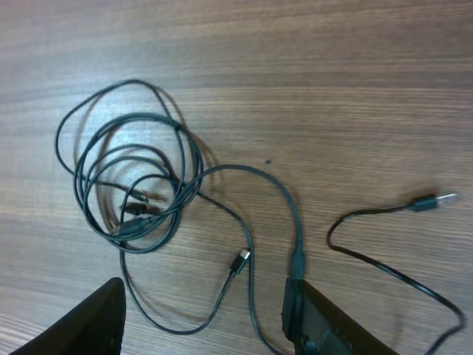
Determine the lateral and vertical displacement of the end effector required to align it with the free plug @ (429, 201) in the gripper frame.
17.2 centimeters to the right and 5.0 centimeters down
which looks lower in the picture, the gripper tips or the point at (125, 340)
the point at (125, 340)
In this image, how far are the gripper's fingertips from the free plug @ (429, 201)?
23.2 centimeters
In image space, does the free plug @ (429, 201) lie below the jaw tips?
no
